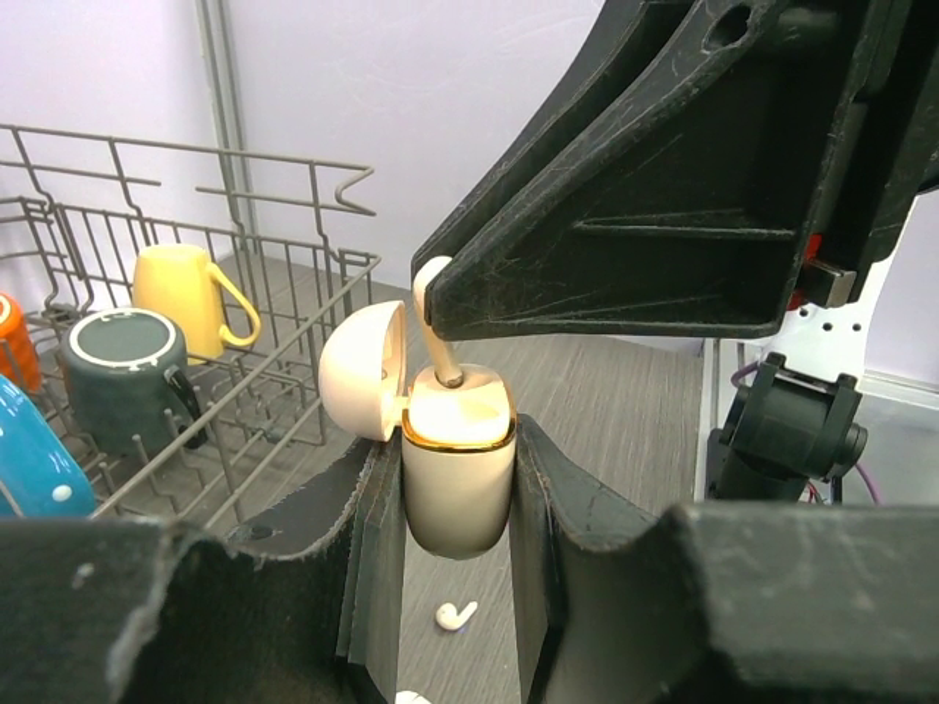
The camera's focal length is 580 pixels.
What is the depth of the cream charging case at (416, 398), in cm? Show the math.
Real size ≈ 5.1 cm
Edge pixels: (357, 313), (504, 525)
Apparent size = √((504 - 357)² + (525 - 313)²) = 258 px
Distance from the camera = focal length · real size / apparent size = 580 · 5.1 / 258 = 11.5 cm
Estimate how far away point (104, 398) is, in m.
0.419
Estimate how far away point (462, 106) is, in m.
0.726
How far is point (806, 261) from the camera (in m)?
0.134
